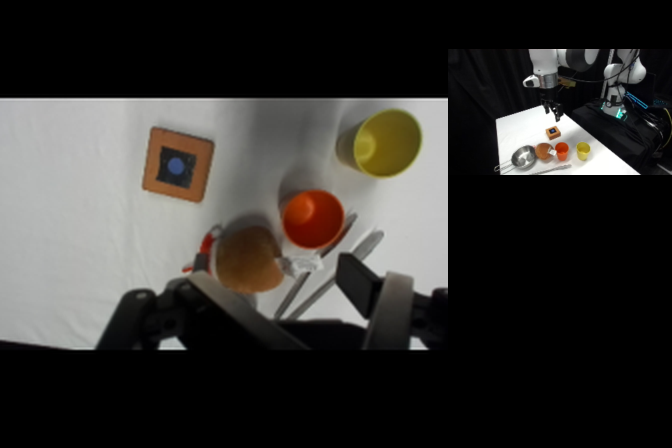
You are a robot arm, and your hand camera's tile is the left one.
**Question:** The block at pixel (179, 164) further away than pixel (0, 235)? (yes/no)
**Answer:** no

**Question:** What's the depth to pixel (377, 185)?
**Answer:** 37.9 cm

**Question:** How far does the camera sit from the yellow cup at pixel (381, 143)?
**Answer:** 35.3 cm

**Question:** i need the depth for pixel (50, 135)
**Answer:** 36.9 cm

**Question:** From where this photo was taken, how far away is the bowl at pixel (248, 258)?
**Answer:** 34.7 cm

